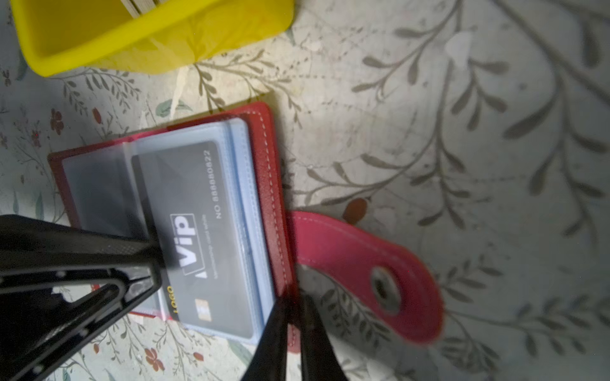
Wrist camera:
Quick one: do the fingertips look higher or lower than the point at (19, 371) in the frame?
higher
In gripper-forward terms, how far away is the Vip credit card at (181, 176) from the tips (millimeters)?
19
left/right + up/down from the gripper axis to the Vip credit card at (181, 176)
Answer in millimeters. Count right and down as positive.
(-49, -52)
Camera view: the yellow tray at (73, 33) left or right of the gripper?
left
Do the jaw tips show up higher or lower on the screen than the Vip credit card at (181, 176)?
lower
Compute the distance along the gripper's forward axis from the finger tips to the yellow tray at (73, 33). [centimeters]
2.9
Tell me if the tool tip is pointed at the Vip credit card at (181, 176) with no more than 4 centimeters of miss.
no
